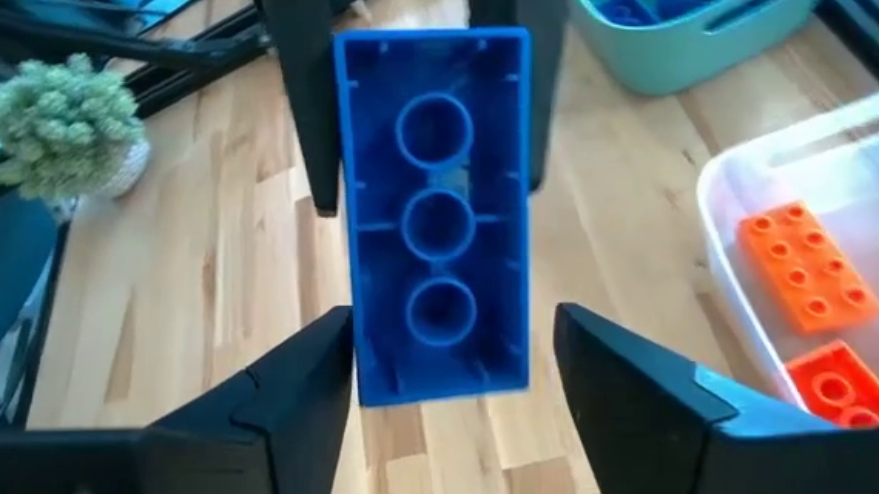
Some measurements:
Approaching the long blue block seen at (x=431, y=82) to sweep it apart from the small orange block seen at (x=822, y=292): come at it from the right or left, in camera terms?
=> right
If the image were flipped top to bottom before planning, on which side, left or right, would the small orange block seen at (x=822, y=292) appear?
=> right
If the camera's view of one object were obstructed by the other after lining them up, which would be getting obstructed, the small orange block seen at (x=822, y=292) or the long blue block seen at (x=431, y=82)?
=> the small orange block
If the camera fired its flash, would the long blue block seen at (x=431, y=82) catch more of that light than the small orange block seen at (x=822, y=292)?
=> yes
